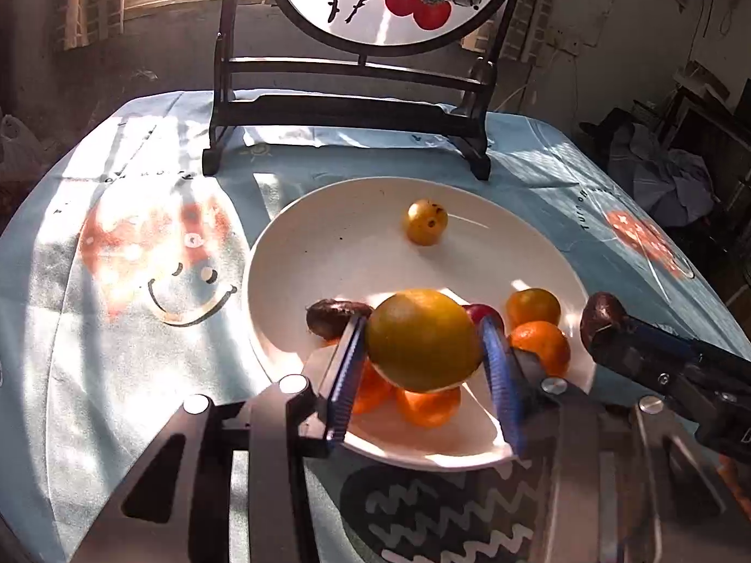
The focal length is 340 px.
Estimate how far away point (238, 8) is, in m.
0.674
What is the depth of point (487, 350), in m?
0.106
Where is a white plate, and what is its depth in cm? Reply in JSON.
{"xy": [291, 272], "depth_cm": 22.8}
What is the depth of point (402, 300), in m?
0.112
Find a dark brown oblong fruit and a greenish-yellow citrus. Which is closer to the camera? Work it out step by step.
Dark brown oblong fruit: pixel (335, 314), depth ~ 17.6 cm
Greenish-yellow citrus: pixel (424, 339), depth ~ 10.1 cm
Depths: 10.1 < 17.6
Closer: greenish-yellow citrus
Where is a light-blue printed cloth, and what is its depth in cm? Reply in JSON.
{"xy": [150, 272], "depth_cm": 19.2}
